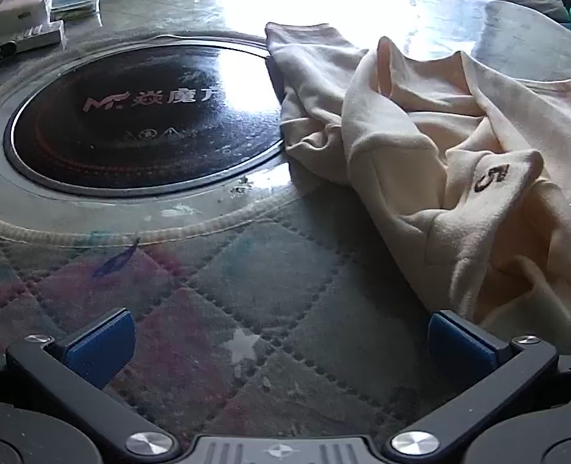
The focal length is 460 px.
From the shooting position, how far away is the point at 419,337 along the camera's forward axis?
7.13 inches

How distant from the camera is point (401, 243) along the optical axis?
0.188 m

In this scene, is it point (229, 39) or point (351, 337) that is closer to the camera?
point (351, 337)

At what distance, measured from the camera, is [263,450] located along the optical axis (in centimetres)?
6.3

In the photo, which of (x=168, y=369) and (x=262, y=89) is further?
(x=262, y=89)

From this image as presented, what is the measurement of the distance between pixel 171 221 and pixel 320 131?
0.103 m

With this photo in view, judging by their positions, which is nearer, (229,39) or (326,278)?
(326,278)

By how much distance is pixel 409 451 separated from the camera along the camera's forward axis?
0.207 feet

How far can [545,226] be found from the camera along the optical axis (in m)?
0.183

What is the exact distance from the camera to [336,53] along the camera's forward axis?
36.1 centimetres

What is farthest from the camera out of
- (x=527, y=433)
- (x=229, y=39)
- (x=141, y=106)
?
(x=229, y=39)

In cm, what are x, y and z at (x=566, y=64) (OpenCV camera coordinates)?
(34.3, -19.7, 44.8)

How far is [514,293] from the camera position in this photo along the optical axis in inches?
6.55

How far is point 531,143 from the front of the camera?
0.878 ft

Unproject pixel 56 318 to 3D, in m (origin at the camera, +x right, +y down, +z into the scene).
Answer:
(-0.099, 0.039, 0.178)

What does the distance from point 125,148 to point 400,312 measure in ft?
0.647

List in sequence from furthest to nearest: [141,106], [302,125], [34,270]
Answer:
1. [141,106]
2. [302,125]
3. [34,270]

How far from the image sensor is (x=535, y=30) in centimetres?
53.8

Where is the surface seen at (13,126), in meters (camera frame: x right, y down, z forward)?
(-0.210, -0.078, 0.299)

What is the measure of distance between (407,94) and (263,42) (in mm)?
185

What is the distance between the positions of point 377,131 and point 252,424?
0.469 ft

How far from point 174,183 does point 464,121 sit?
0.637ft

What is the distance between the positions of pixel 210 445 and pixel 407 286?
6.01 inches
